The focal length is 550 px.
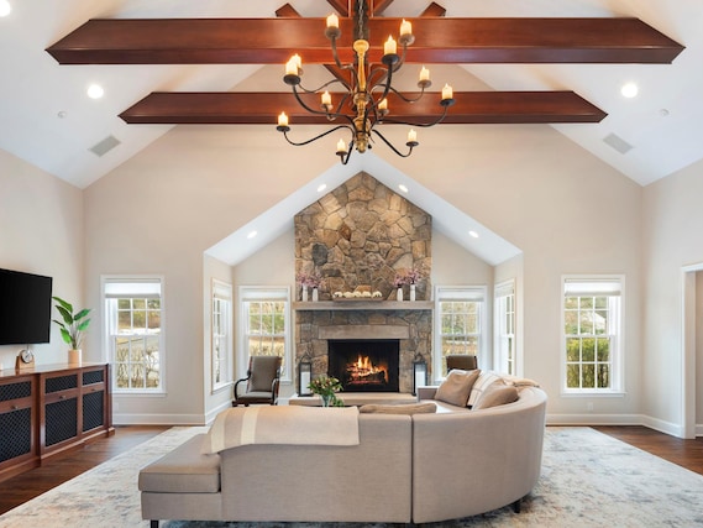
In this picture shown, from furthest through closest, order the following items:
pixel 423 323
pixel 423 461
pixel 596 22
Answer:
pixel 423 323 → pixel 596 22 → pixel 423 461

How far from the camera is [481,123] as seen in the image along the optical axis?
22.5 feet

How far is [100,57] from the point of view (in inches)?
195

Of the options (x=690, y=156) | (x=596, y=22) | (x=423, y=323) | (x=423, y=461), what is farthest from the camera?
(x=423, y=323)

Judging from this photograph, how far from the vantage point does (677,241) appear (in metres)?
6.59

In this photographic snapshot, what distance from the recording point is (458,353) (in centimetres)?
906

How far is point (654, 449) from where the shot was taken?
5897mm

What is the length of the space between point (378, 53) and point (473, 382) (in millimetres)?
3767

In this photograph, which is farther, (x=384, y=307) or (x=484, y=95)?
(x=384, y=307)

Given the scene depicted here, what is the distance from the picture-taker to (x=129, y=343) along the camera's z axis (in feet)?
25.2

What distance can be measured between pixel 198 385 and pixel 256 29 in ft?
15.2

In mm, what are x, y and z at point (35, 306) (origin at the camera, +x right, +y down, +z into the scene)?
(-3551, 472, 6286)

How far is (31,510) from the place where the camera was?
4.20 metres

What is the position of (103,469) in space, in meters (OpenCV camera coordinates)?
(-2.36, 1.95, 5.30)

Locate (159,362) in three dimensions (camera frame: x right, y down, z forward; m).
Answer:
(-2.58, 1.33, 7.51)

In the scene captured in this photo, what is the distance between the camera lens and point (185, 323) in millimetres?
7467

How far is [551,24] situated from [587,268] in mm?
3641

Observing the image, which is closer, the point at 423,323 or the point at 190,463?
the point at 190,463

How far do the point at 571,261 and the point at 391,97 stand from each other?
325cm

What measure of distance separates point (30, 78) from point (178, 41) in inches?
60.5

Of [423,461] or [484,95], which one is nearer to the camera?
[423,461]

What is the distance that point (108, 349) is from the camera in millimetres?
7664

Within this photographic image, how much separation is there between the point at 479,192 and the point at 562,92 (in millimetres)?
1617
